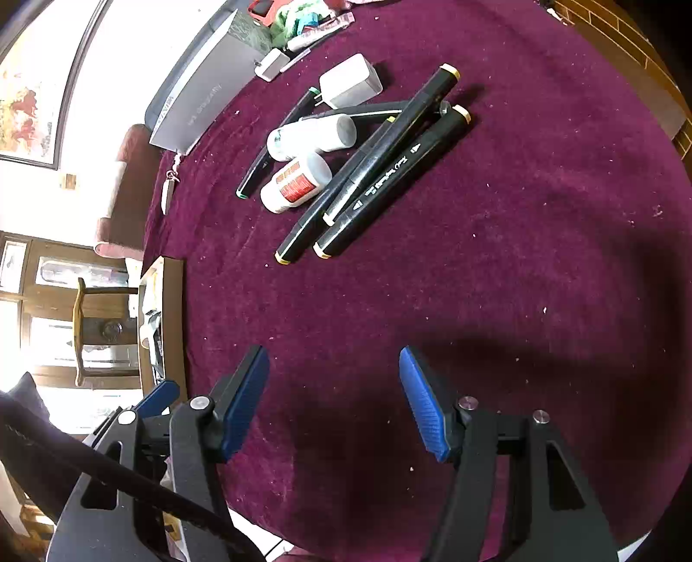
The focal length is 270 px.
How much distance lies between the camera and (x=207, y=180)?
1.200 feet

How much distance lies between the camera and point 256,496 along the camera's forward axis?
23.1cm

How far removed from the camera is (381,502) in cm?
14.5

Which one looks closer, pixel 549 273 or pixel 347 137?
pixel 549 273

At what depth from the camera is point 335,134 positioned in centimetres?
17.6

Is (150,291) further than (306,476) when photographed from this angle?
Yes

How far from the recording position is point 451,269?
0.463 ft

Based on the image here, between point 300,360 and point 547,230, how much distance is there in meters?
0.194

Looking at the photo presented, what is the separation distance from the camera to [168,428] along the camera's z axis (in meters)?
0.066

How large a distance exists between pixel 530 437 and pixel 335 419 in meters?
0.148

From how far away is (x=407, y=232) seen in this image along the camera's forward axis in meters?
0.160

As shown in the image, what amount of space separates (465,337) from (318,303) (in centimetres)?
10.9

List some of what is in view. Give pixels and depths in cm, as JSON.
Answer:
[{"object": "white charger", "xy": [350, 82], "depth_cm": 17.4}]

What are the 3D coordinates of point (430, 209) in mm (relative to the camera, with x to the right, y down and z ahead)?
(60, -46, 152)

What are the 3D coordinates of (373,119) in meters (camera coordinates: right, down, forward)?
(0.030, -0.125, 0.174)

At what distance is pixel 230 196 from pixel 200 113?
0.235 m

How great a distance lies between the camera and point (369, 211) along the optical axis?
0.166 meters

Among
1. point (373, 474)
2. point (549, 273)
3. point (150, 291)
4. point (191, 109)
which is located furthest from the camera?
point (150, 291)
